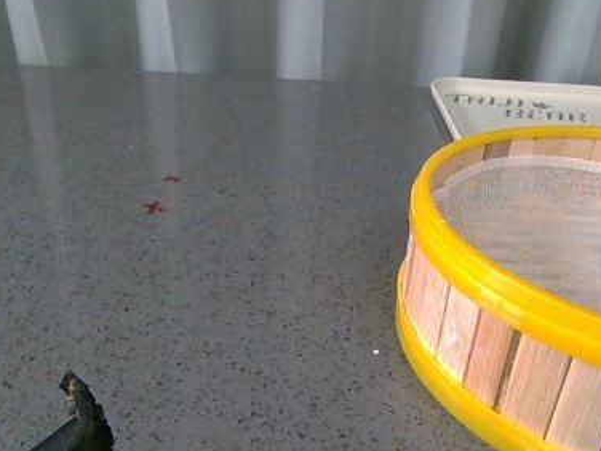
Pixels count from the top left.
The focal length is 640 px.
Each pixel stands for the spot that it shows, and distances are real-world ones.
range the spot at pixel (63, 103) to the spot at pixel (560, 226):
47 centimetres
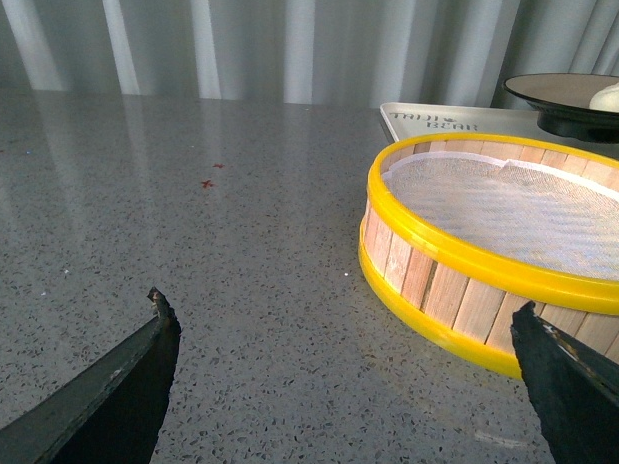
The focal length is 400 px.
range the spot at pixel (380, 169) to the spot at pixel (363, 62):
47 centimetres
